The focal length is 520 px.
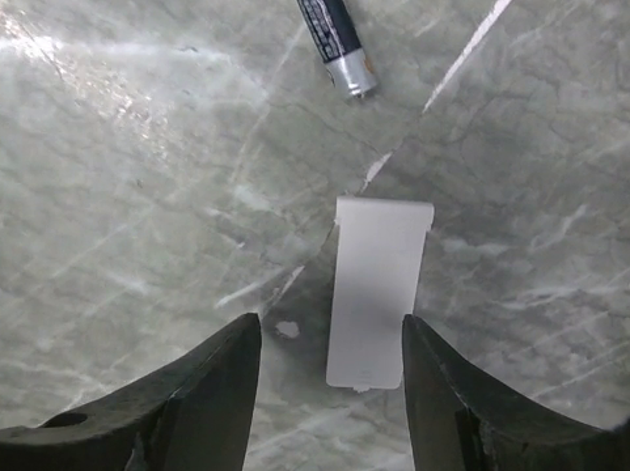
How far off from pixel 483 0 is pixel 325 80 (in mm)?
42

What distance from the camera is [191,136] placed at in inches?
5.50

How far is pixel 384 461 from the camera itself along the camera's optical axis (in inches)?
6.99

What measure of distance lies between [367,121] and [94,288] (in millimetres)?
94

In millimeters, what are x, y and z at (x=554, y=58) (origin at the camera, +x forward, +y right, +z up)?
(127, 60, 44)

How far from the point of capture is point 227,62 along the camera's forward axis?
13.2cm

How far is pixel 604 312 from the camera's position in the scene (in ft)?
0.499

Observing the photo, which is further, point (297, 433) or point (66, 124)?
point (297, 433)

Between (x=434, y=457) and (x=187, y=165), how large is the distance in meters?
0.097

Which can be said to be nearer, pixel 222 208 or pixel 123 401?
pixel 123 401

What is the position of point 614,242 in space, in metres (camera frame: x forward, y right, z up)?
(0.144, 0.087, -0.002)

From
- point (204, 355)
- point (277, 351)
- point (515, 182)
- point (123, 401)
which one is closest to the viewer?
point (123, 401)

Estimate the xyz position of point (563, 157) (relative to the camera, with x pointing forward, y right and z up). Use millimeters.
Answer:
(136, 67, 21)

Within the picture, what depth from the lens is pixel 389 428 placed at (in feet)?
0.565

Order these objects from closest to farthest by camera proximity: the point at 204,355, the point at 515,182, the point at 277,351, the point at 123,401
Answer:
the point at 123,401 < the point at 204,355 < the point at 515,182 < the point at 277,351

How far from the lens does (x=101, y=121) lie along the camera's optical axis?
0.457ft

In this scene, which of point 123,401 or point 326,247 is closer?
point 123,401

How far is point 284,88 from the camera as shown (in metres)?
0.134

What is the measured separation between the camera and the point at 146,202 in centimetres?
14.7

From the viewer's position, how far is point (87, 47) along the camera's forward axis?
0.133m

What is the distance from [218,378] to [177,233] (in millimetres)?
58

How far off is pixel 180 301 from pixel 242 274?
0.072 ft

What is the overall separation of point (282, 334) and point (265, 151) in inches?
2.25
